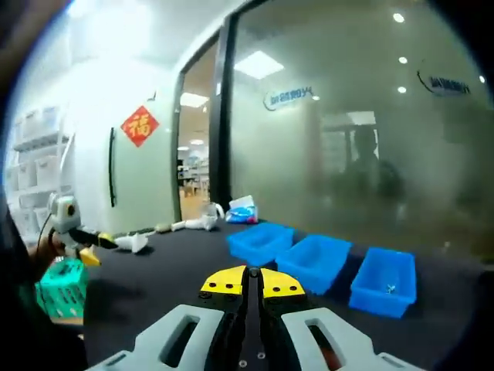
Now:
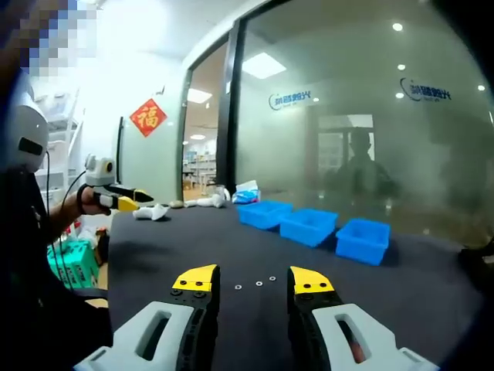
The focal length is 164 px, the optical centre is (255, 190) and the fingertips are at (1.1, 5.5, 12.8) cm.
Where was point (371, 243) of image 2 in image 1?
[395, 297]
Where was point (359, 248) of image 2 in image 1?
[378, 302]
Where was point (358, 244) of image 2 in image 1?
[378, 298]
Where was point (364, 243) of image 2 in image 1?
[386, 297]
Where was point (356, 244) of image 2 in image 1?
[376, 298]
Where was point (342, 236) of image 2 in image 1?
[358, 289]
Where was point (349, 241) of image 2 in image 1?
[366, 295]
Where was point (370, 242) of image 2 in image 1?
[392, 294]
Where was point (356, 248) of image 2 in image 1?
[374, 302]
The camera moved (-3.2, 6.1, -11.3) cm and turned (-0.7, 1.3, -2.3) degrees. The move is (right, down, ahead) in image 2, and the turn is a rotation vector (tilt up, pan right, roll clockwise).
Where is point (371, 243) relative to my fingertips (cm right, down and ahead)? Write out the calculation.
Same point in image 1: (395, 297)
Lens distortion: too large to triangulate
Depth by eye ≈ 25.2 cm
Right of the camera ≈ 23.2 cm
Down from the camera ≈ 10.6 cm
Offset = (right, down, depth) - fingertips = (23.2, 10.6, 25.2) - (1.1, 5.5, 12.8) = (22.1, 5.1, 12.4) cm
Would the fingertips close on that exact spot? no
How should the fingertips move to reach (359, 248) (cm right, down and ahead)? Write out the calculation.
Same point in image 1: (378, 302)
Lens distortion: too large to triangulate
Depth by eye ≈ 27.3 cm
Right of the camera ≈ 21.5 cm
Down from the camera ≈ 12.0 cm
Offset = (right, down, depth) - fingertips = (21.5, 12.0, 27.3) - (1.1, 5.5, 12.8) = (20.4, 6.5, 14.5) cm
Would the fingertips close on that exact spot? no
